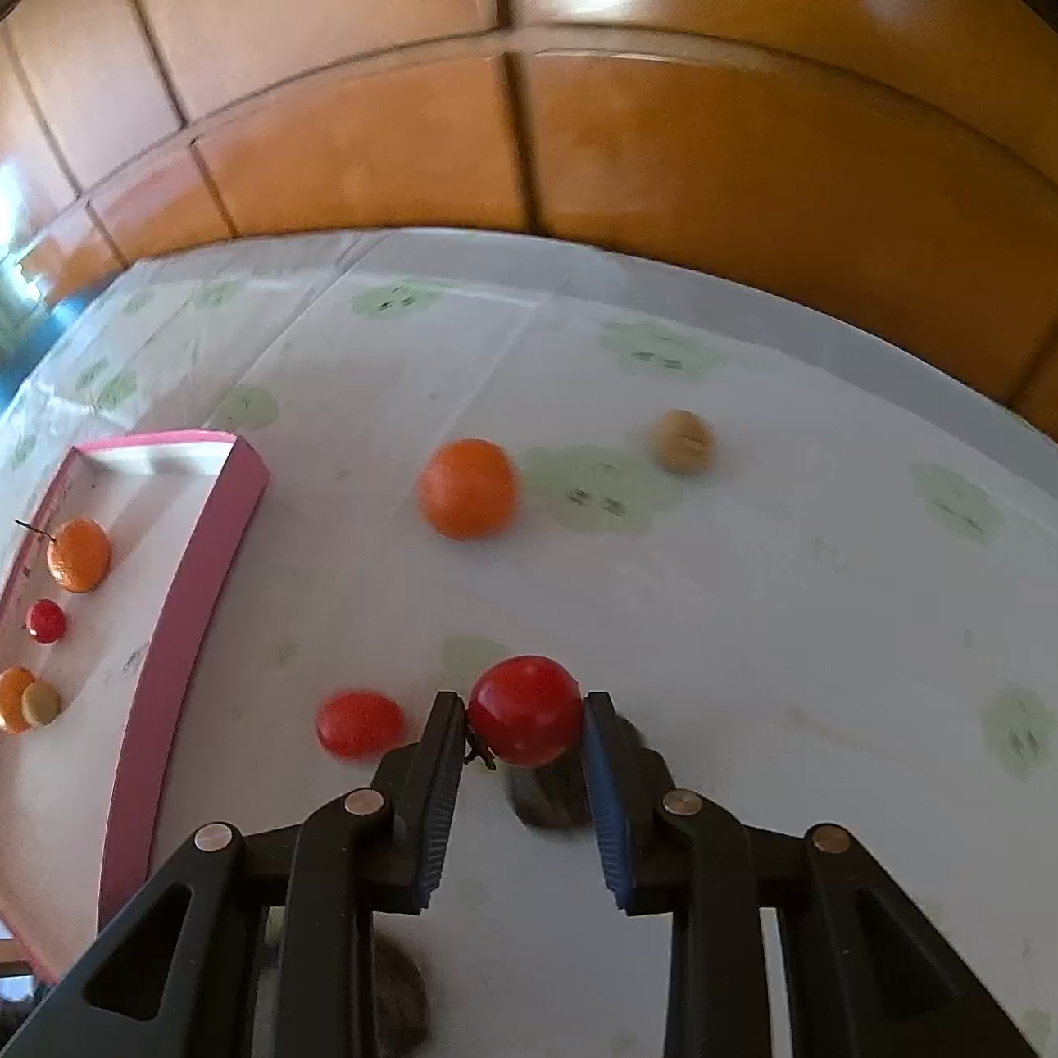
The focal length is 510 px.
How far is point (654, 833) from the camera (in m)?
0.07
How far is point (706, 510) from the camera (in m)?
0.20
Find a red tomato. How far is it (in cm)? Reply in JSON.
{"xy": [524, 704], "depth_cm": 10.5}
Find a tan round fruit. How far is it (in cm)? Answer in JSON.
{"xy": [679, 438], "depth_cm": 19.0}
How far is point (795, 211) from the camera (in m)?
0.21
